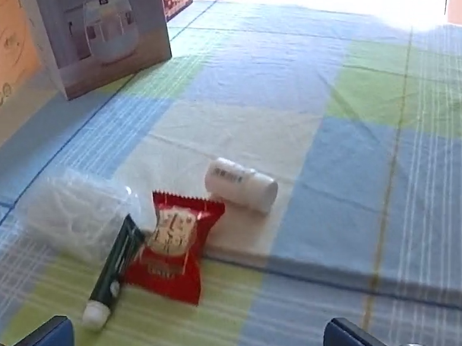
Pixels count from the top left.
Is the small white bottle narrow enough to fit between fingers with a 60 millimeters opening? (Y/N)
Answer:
Y.
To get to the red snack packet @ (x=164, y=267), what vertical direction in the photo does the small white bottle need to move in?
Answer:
Down.
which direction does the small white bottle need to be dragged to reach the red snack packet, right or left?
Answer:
Left.
